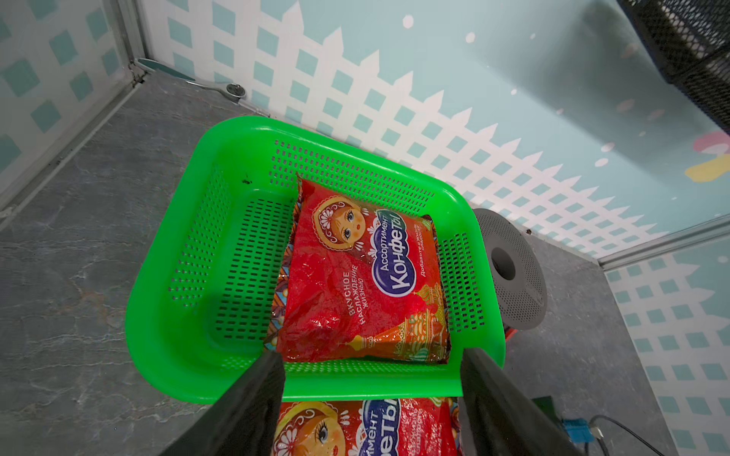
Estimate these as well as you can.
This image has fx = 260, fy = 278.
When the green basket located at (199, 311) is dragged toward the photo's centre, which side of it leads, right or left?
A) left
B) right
B
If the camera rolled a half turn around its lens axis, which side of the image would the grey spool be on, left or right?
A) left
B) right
A
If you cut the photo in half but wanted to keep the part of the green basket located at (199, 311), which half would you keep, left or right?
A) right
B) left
B
